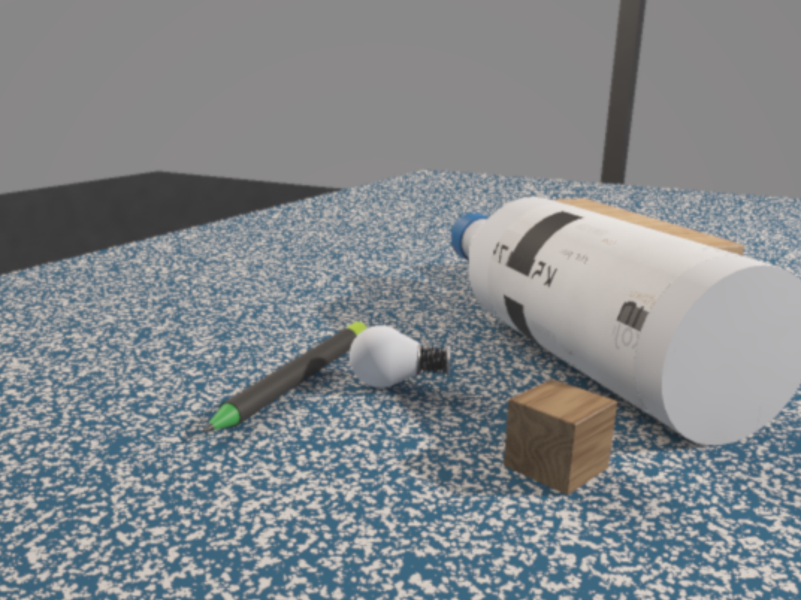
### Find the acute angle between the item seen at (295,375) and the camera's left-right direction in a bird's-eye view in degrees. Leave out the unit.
66

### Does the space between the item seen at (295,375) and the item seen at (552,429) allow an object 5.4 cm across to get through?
yes

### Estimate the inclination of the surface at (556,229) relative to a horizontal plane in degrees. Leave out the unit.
32

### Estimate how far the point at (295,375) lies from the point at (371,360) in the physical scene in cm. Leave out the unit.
3.4

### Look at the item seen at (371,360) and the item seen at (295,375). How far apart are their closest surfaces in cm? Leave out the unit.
1.6

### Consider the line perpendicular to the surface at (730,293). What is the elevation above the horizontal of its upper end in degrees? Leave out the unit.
0

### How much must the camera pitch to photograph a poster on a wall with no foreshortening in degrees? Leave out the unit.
17

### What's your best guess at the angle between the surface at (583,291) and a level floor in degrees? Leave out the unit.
68

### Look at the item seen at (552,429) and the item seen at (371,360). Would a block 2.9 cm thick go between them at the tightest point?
yes

